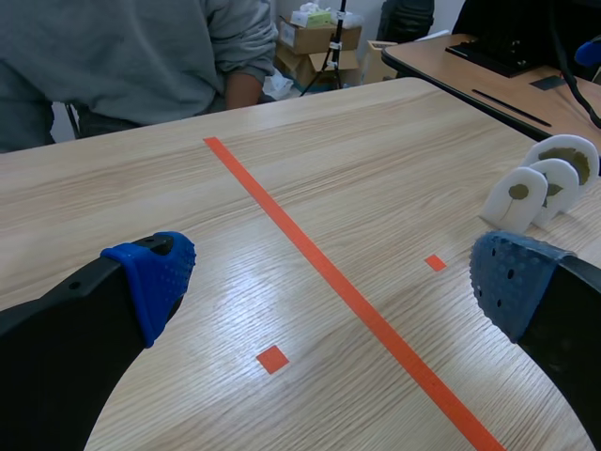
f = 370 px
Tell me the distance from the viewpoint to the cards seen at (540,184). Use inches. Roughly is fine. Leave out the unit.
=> 17
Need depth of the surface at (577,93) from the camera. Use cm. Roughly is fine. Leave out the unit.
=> 82
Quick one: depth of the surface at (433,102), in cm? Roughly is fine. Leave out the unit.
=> 72
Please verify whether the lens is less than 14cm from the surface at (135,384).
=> no
